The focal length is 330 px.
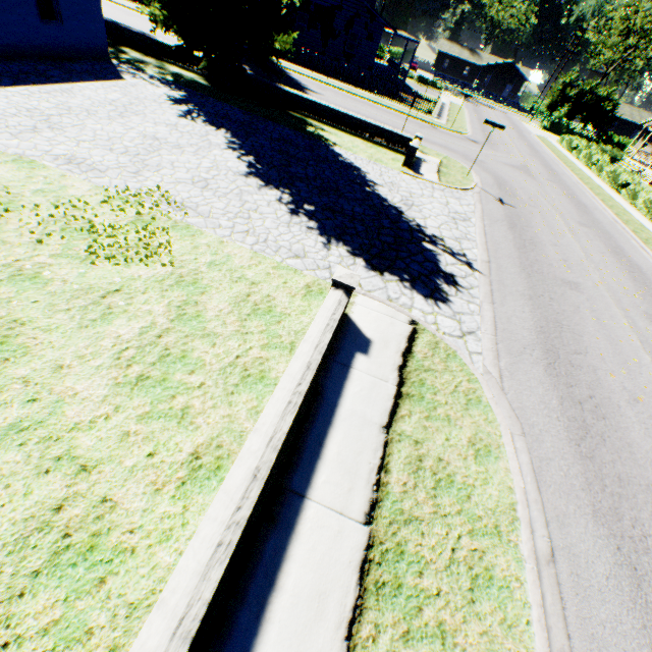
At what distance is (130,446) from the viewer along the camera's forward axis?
12.6ft

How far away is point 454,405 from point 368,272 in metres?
3.77

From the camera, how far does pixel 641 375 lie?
785 cm

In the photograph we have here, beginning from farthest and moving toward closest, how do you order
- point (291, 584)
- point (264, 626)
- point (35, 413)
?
point (35, 413) > point (291, 584) > point (264, 626)

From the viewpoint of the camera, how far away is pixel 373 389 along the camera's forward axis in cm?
527

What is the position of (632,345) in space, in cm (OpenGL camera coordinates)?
(825, -54, -878)

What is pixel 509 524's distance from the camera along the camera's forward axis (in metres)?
4.28

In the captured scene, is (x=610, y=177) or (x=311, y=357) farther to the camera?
(x=610, y=177)

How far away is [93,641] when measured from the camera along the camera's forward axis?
8.95 feet

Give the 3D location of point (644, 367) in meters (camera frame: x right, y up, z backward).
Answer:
(7.97, -1.03, -8.16)

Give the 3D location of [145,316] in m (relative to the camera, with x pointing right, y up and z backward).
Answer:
(-2.91, 0.16, -5.25)

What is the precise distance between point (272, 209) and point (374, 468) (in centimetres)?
718

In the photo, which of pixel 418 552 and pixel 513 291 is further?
pixel 513 291

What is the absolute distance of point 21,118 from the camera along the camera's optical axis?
885cm

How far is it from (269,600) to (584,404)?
6710mm

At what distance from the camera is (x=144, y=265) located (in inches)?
239

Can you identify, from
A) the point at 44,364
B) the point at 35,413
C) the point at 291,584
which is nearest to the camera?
the point at 291,584

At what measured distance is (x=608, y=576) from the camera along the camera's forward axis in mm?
4250

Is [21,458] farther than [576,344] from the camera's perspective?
No

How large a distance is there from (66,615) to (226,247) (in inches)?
239

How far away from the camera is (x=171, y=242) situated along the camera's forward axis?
22.2 feet

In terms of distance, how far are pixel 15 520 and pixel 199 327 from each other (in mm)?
3032

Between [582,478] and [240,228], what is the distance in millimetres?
8225
